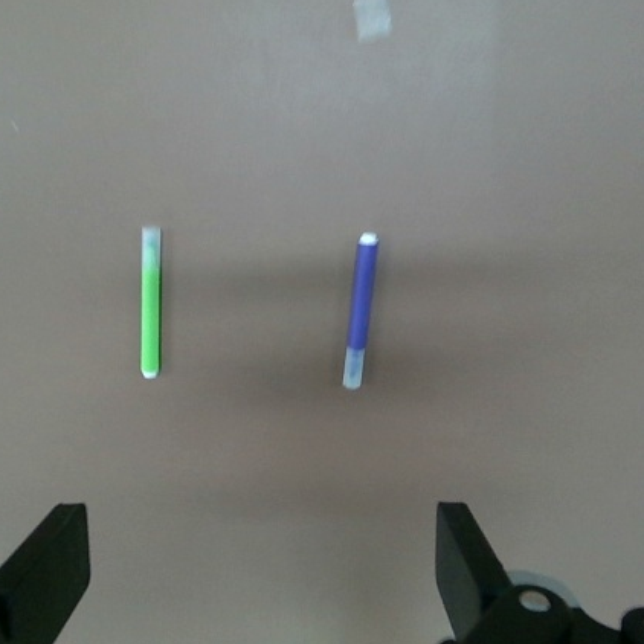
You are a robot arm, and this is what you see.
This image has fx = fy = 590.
For alignment with the green pen @ (151, 234), how much vertical motion in the tool frame does the gripper need?
[a] 8.2 cm down
[b] 8.2 cm up
[b]

How far must you still advance to be level with the green pen @ (151, 234)?
[a] 33.0 cm
[b] 53.7 cm
[a]

Distance, please: fingertips to the small pale scrap @ (373, 12).
[a] 38.1 cm
[b] 18.6 cm
[a]

To get the tool pointing straight at the purple pen @ (365, 264), which way do I go and by how much?
[a] 6.1 cm right; 5.8 cm down
[b] 6.1 cm right; 5.8 cm up
[c] 6.1 cm left; 5.8 cm up
[d] 6.1 cm left; 5.8 cm down
[b]

How far does the green pen @ (151, 234) sit to either side of the jaws?
[a] 11.3 cm left
[b] 11.3 cm right
[a]

Along the direction of approach, how far does the purple pen @ (365, 264) lie ahead of the tips?
[a] 31.6 cm
[b] 16.7 cm
[c] 8.8 cm
[d] 4.7 cm
[a]

